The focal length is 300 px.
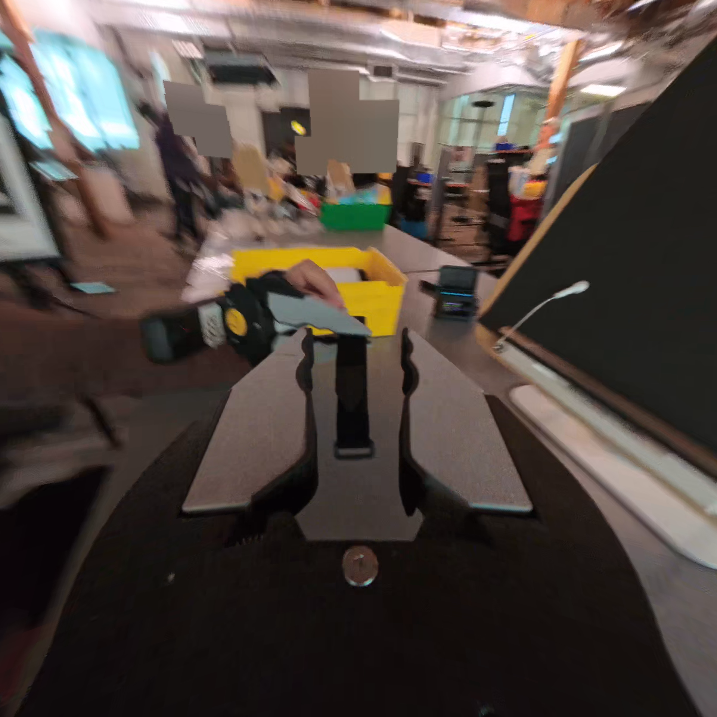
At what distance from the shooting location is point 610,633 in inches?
1.80

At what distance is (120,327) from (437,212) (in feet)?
7.382

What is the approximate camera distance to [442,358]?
11.0cm

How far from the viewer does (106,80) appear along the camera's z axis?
4.327 metres

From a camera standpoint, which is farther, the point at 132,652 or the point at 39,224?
the point at 39,224

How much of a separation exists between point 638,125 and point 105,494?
2.004 ft

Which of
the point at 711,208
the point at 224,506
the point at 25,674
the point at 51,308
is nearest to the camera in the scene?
the point at 224,506

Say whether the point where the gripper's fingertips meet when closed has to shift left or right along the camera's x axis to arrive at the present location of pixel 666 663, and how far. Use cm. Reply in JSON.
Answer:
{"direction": "right", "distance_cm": 4.5}

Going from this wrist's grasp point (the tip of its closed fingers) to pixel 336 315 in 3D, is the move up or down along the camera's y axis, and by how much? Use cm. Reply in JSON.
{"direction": "up", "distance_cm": 2.1}

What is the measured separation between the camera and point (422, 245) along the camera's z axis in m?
1.091

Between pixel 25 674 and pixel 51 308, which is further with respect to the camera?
pixel 51 308

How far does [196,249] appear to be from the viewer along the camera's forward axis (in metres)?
3.702

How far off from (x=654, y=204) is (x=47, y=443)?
6.270ft

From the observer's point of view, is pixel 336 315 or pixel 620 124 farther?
pixel 620 124

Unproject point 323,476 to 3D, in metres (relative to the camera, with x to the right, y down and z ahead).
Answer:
(-0.034, 0.114, 0.290)

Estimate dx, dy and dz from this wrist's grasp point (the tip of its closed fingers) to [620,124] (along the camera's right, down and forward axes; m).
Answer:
(0.522, -0.452, 0.448)

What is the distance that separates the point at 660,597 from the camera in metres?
0.212

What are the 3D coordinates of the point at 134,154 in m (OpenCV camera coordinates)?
(-3.579, -3.263, 4.801)

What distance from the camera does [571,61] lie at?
4.687 metres

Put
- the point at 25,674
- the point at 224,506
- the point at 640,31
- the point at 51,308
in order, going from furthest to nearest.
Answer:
the point at 640,31
the point at 51,308
the point at 25,674
the point at 224,506

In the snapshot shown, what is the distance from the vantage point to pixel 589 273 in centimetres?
28.4

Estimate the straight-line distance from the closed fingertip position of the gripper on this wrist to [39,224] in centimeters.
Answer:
82.2

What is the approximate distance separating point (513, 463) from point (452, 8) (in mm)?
5621

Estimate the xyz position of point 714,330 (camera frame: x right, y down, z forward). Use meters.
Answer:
(0.246, -0.020, 0.208)

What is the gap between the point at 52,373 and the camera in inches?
13.27

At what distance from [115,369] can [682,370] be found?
53.8cm

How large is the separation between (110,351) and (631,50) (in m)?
7.512
